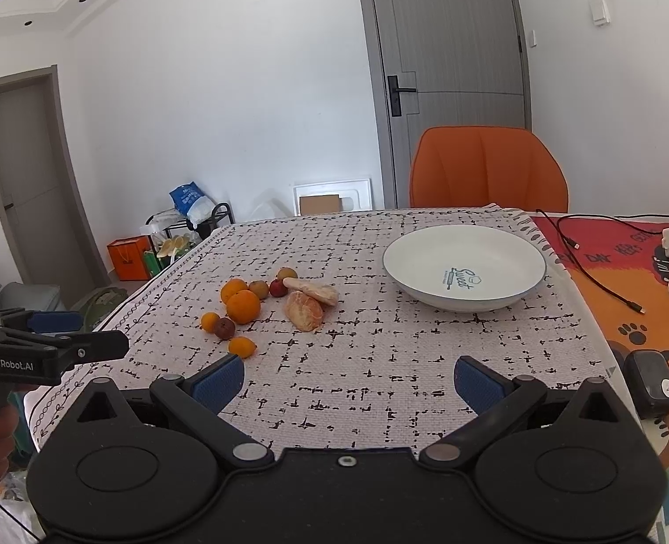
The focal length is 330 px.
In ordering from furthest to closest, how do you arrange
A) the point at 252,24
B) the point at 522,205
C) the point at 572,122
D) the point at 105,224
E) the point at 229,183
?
the point at 105,224, the point at 229,183, the point at 252,24, the point at 572,122, the point at 522,205

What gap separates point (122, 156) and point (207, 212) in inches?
39.40

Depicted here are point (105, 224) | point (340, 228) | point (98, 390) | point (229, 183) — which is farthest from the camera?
point (105, 224)

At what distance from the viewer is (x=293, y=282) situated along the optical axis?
41.8 centimetres

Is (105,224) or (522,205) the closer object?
(522,205)

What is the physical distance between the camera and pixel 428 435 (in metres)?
0.221

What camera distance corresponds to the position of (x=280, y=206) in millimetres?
2037

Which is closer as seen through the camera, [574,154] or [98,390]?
[98,390]

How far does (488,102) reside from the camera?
149.1 cm

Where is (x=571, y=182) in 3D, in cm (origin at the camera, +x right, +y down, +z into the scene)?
(103.4, -40.3, 113.1)

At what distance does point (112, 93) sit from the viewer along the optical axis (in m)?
1.821

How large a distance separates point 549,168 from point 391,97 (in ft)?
3.630

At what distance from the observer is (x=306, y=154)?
1862mm

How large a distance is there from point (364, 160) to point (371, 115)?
0.271 metres

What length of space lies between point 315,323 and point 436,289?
0.501ft

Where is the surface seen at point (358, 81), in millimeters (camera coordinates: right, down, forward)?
(121, -1054, 1599)

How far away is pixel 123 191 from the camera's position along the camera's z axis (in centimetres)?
220.9

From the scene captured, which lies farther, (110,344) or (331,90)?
(331,90)

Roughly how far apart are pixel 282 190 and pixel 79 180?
5.997 ft

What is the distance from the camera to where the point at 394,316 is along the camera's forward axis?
14.31 inches

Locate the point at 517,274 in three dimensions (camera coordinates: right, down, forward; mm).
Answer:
(231, 2, 370)

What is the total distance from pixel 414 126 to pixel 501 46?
72.0 centimetres

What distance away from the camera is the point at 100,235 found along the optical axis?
2.325m
